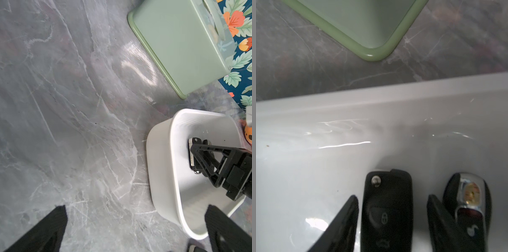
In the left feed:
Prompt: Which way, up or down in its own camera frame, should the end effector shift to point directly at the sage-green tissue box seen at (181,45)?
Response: up

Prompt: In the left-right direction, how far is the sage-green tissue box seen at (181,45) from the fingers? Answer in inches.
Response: right by 2.8 in

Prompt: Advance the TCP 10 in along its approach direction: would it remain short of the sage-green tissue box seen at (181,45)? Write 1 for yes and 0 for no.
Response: 0

